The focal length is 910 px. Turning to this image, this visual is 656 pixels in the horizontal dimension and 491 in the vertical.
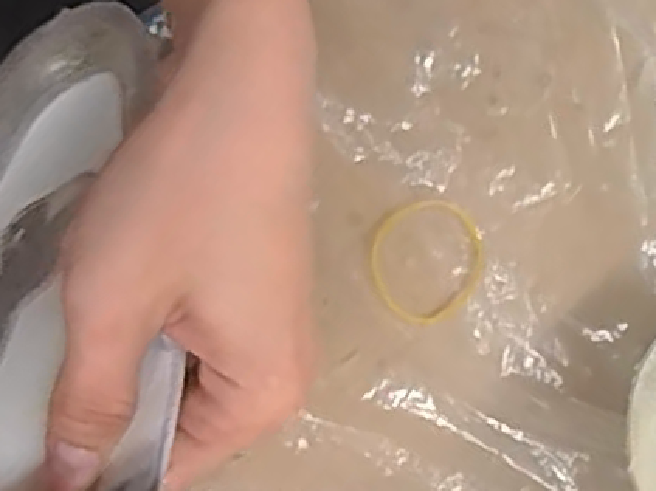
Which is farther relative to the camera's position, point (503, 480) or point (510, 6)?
point (510, 6)

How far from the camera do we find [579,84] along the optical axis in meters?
0.357

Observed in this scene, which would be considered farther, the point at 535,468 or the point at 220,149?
the point at 535,468

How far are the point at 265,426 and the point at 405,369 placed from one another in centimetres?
12.2

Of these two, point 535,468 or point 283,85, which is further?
point 535,468

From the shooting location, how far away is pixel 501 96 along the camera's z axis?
0.362 meters

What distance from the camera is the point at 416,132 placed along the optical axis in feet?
1.189

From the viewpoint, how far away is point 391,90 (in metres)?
0.368

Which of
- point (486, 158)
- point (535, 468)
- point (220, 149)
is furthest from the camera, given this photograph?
point (486, 158)

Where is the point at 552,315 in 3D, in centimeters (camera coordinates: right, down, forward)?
(8.6, 2.7, 34.3)

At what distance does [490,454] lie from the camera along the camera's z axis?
0.325 metres

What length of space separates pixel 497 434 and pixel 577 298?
2.41 inches

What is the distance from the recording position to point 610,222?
34.3 cm

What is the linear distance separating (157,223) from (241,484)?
0.152 m

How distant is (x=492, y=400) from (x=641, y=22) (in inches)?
6.48

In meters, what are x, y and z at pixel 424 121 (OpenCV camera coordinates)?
(0.039, -0.050, 0.363)

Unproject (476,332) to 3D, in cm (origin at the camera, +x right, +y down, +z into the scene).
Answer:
(5.6, 3.3, 33.8)

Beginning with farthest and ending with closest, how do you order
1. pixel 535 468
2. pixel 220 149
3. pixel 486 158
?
pixel 486 158 → pixel 535 468 → pixel 220 149

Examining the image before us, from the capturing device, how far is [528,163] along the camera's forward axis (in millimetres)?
355

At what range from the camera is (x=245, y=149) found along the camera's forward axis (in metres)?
0.218

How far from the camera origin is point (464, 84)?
0.364 meters

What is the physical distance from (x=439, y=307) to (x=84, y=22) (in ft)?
0.540

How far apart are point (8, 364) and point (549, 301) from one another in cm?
19.1
